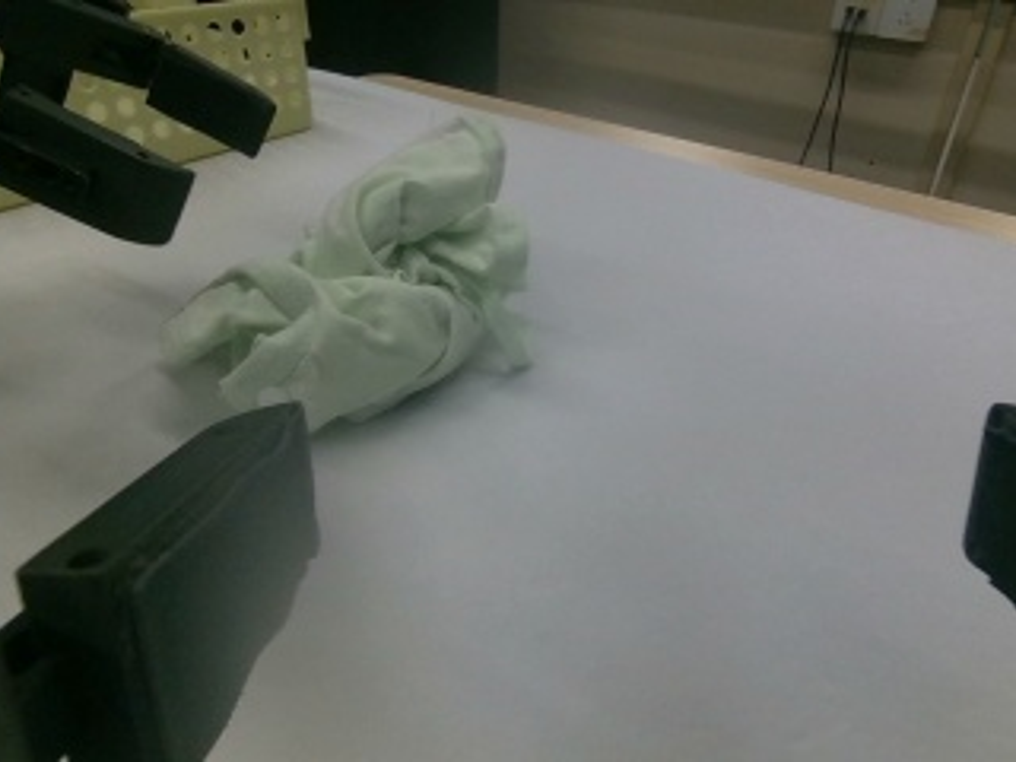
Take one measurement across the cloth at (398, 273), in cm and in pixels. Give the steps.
Real size ≈ 11.9 cm
Endpoints: (164, 346), (525, 234)
Size in the image = √((525 - 164)² + (346 - 234)²) = 378 px
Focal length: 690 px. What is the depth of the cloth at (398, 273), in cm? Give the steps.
Depth = focal length × real size / size in the image = 690 × 11.9 / 378 = 21.7 cm
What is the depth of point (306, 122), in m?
0.468
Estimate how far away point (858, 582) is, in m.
0.180
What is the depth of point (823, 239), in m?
0.352
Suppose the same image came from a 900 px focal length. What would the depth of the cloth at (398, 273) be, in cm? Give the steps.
Depth = focal length × real size / size in the image = 900 × 11.9 / 378 = 28.3 cm
